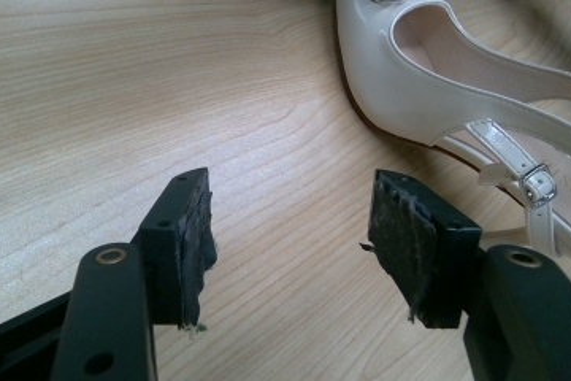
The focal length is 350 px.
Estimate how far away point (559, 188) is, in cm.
15.7
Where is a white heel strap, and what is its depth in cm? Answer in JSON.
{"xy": [522, 170], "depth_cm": 13.6}
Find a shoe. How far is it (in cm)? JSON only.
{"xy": [444, 92], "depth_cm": 16.4}
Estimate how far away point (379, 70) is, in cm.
18.8
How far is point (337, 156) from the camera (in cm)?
19.3
